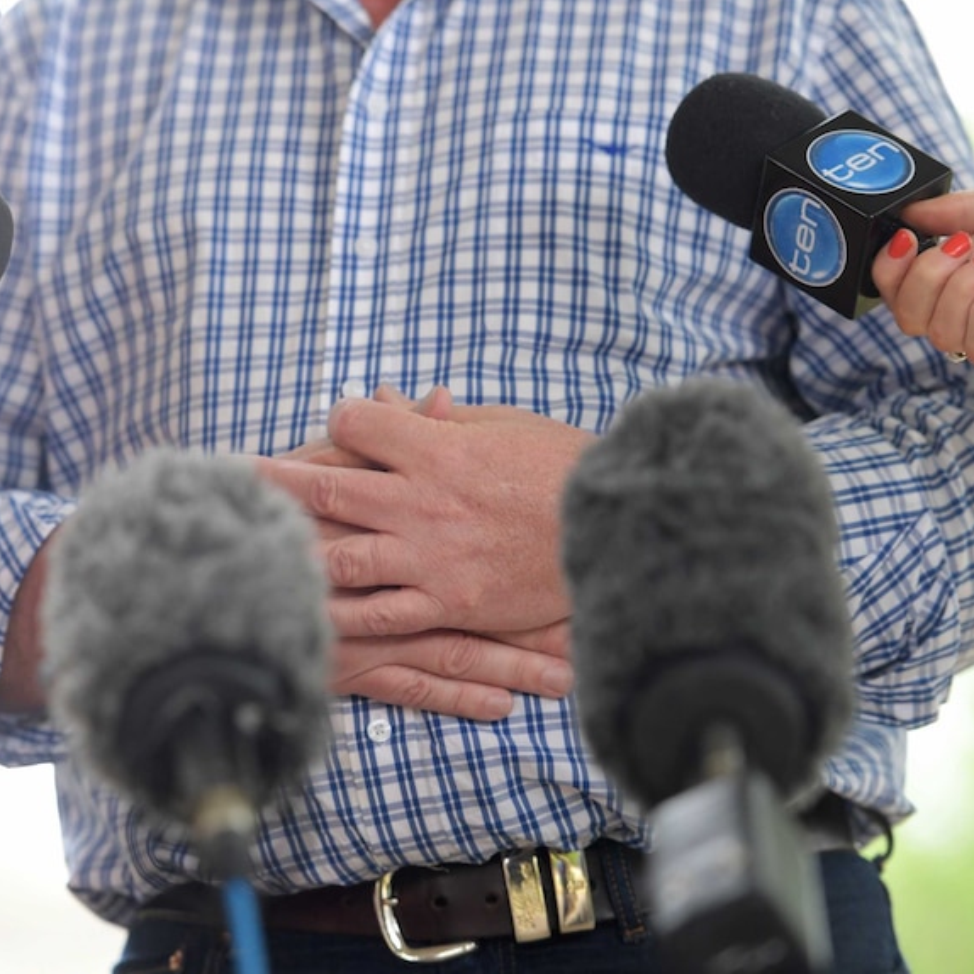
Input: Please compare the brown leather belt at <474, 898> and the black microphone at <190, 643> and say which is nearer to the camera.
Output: The black microphone
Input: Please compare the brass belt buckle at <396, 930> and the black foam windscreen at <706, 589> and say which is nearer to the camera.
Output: The black foam windscreen
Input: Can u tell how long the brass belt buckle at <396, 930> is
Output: ~4.9 cm
